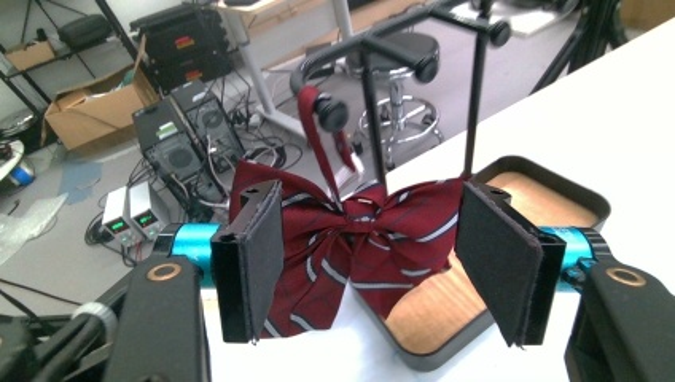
What's the z-distance of point (236, 319) from the camera? Tell me briefly.
7 cm.
How far back from the lens is point (282, 97)? Tell me briefly.
206 cm.
Depth to point (29, 64), please. Answer in a sentence.
That's 206 cm.
Point (640, 101) — depth? Answer in a sentence.
The camera is 38 cm from point (640, 101).
what is distance of point (616, 69) to the camera
Tell me briefly.
Around 46 cm.
Tell me how far into the scene point (252, 139) sits, measured from the camera. Tell me briefly.
175 cm or so.
